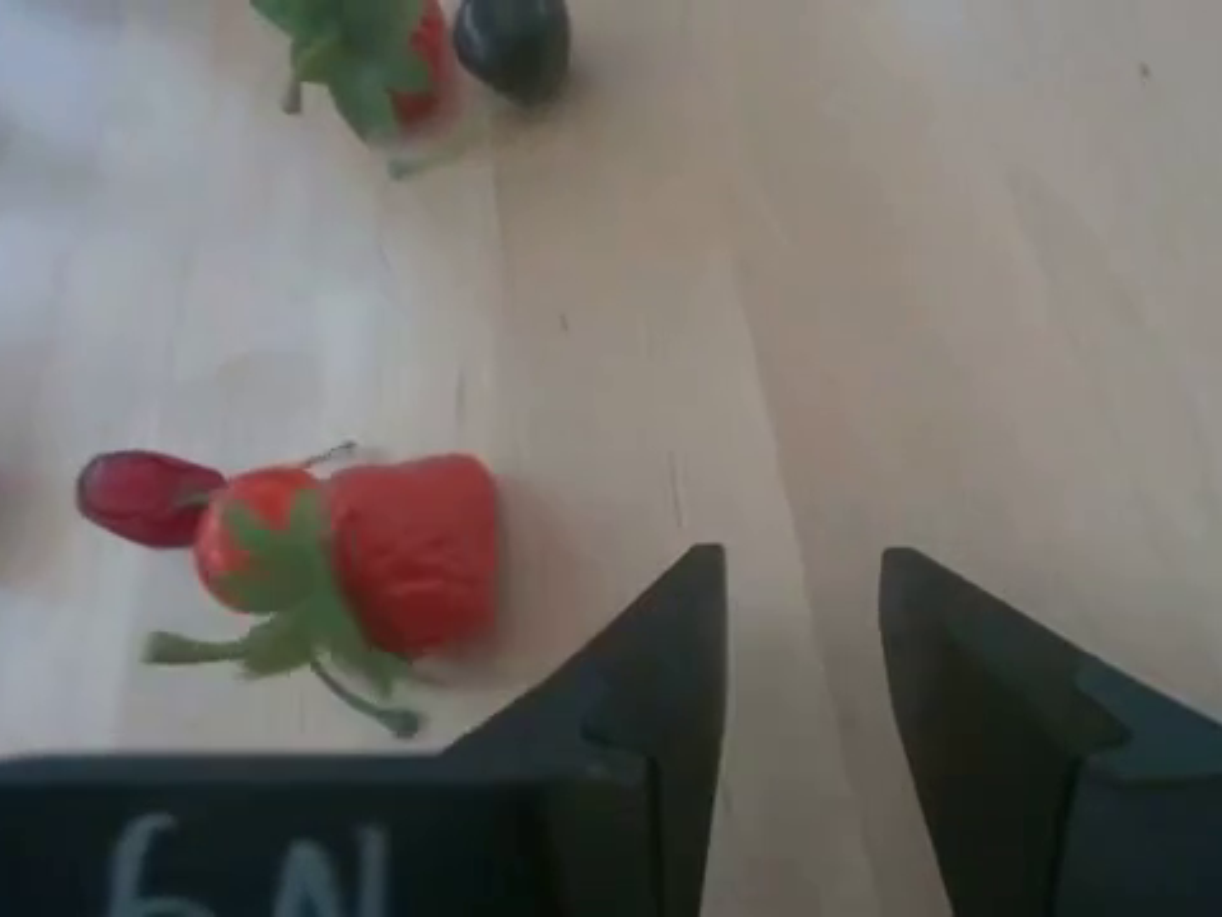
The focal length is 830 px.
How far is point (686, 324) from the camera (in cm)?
14.3
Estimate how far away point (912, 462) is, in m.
0.119
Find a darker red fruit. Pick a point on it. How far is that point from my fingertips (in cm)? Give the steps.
Where the fingertips would meet: at (811, 599), depth ≈ 10.9 cm
Darker red fruit: at (141, 487), depth ≈ 15.3 cm
Ahead = object depth - fingertip depth = 15.3 - 10.9 = 4.4 cm
Right of the fingertips ≈ -12.1 cm
Down from the fingertips ≈ -1.3 cm
Total distance = sqrt(ahead^2 + right^2 + down^2) = sqrt(4.4^2 + (-12.1)^2 + (-1.3)^2) = 12.9 cm
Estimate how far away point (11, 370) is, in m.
0.220
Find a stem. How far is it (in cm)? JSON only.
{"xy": [400, 722], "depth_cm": 13.5}
